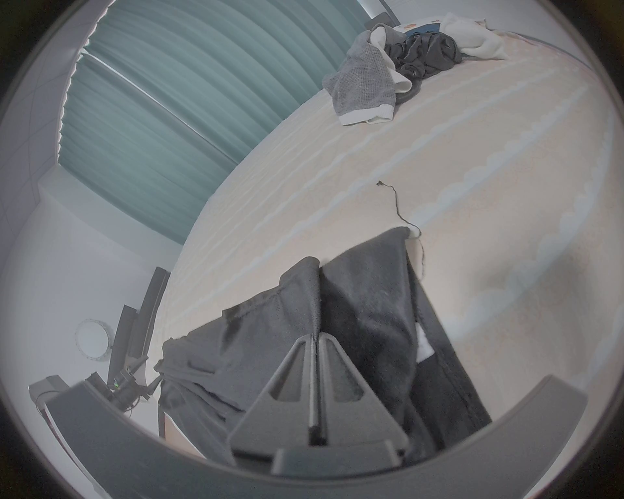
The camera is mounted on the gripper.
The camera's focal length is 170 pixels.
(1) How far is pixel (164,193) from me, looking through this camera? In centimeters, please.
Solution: 149.9 centimeters.
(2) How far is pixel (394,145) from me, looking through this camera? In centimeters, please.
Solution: 16.4 centimeters.
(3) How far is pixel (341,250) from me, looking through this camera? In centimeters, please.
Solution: 14.6 centimeters.
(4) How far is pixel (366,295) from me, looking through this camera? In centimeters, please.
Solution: 9.9 centimeters.
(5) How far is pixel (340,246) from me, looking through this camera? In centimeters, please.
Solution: 14.9 centimeters.
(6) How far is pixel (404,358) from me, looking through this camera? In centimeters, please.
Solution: 7.0 centimeters.
